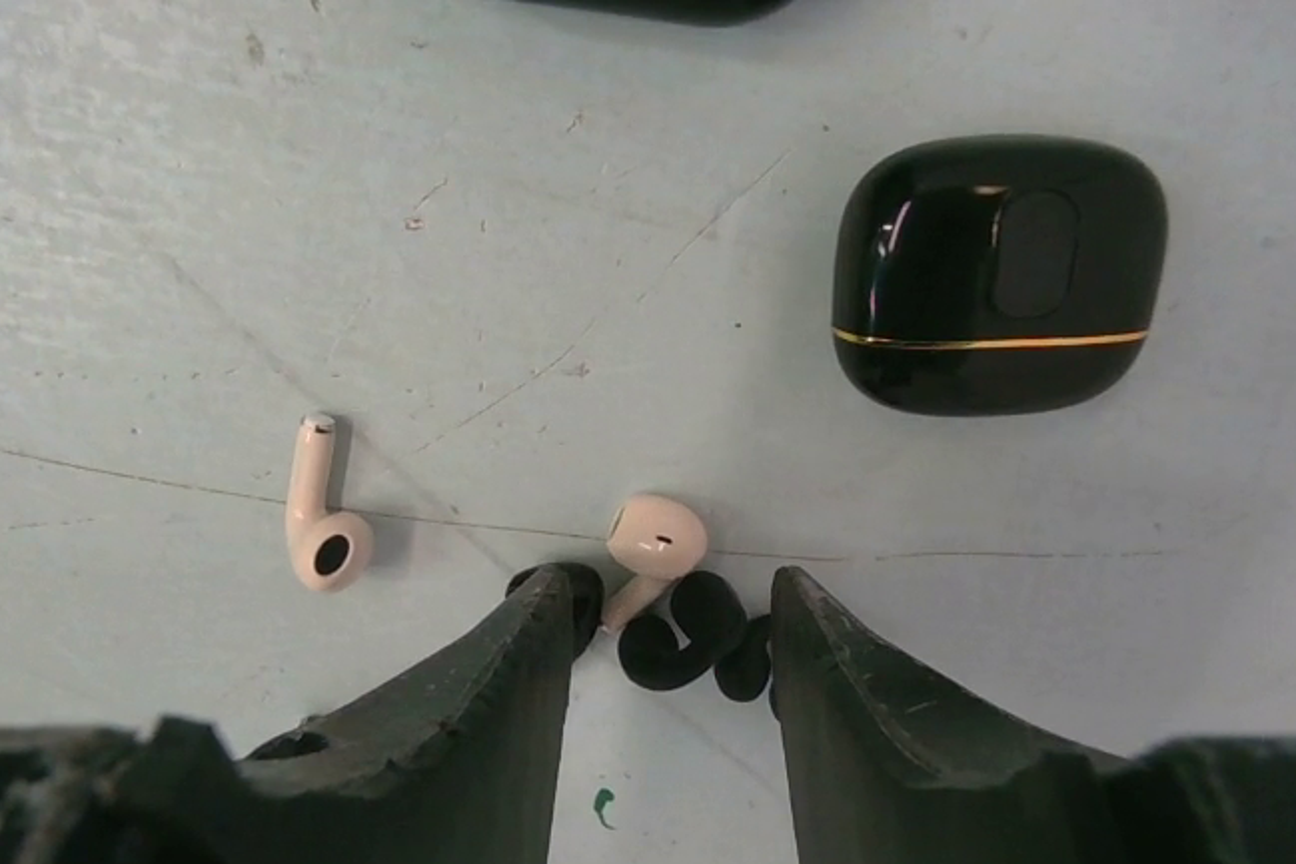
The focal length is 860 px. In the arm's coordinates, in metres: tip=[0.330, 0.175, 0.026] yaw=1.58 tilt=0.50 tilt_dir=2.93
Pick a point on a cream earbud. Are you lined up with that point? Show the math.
Cream earbud: at (330, 537)
Going straight down, the gripper lands at: (659, 555)
Offset right in the picture ≈ -0.057 m
Offset up in the picture ≈ 0.009 m
Picture right, in the arm's axes = (cos(yaw), sin(yaw)) = (cos(1.58), sin(1.58)) = (-0.009, 1.000)
Picture up, in the arm's axes = (-sin(yaw), cos(yaw)) = (-1.000, -0.009)
Move = offset right × picture right + offset up × picture up = -0.057 × (-0.009, 1.000) + 0.009 × (-1.000, -0.009) = (-0.008, -0.057) m
New position = tip + move = (0.330, 0.175) + (-0.008, -0.057) = (0.322, 0.118) m
Length of the move = √((-0.008)² + (-0.057)²) = 0.058 m
Lined up (within 0.02 m)? 0.058 ≥ 0.02, so no
